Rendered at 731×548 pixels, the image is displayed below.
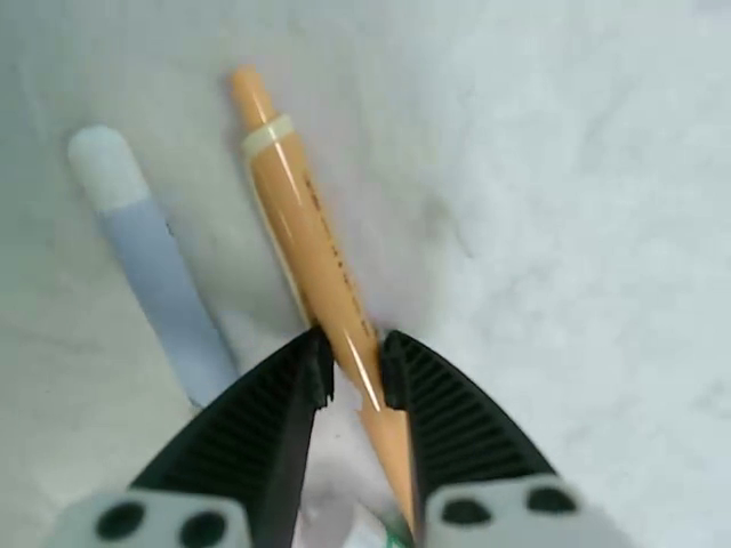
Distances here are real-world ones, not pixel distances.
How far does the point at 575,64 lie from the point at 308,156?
5.8cm

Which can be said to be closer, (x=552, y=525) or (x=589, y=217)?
(x=552, y=525)

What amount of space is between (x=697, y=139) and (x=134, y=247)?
0.126 metres

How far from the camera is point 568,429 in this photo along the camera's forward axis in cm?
14.4

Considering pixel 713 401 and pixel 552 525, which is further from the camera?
pixel 713 401

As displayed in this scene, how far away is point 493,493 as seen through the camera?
7.4 cm

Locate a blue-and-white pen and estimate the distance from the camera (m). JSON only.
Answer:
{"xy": [160, 274], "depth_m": 0.120}

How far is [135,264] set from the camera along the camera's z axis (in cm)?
11.8

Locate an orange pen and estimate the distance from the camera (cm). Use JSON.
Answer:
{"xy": [299, 217], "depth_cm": 11.5}

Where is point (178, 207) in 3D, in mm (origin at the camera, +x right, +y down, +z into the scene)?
(-45, -15, 118)

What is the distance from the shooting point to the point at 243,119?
0.109m

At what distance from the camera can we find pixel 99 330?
13.1 centimetres

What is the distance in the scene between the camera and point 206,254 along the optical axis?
0.405ft

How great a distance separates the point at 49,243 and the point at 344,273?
6.7cm

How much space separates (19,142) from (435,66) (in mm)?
88

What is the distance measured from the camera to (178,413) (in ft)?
0.467

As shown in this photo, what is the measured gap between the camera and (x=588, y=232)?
0.393 ft

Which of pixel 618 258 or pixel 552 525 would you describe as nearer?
pixel 552 525

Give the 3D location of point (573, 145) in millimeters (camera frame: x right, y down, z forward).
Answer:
(43, -28, 111)
